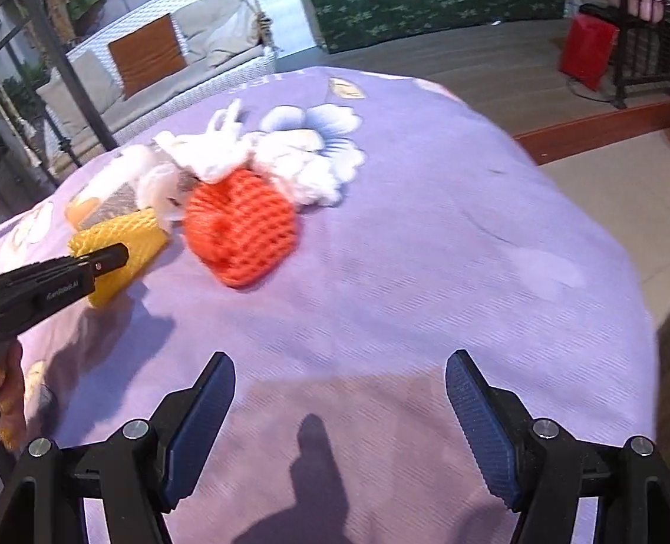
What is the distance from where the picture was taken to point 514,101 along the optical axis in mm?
1165

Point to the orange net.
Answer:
(241, 227)

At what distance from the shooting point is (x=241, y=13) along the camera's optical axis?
48.17 inches

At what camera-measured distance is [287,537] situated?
0.121 metres

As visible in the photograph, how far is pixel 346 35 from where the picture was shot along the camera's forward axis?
1.871 m

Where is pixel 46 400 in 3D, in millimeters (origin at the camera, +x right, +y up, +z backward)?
(-230, -103, -207)

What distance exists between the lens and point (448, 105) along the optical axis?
0.976ft

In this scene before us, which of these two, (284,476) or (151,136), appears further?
(151,136)

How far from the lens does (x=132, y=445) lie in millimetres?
66

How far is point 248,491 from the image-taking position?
0.138 metres

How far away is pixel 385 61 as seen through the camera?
1679 millimetres

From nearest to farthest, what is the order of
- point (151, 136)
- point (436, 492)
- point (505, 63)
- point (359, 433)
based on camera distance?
point (436, 492) → point (359, 433) → point (151, 136) → point (505, 63)

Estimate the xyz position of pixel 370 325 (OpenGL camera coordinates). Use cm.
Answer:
(1.8, -2.7, -18.1)

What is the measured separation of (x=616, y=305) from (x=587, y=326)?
0.024 meters

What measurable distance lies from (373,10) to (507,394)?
7.598 feet

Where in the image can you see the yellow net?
(129, 245)

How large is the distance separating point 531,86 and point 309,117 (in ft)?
4.500

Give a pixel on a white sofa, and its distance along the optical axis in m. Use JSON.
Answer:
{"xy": [246, 69], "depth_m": 1.155}

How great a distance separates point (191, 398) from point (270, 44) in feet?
4.674

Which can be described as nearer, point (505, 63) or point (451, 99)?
point (451, 99)
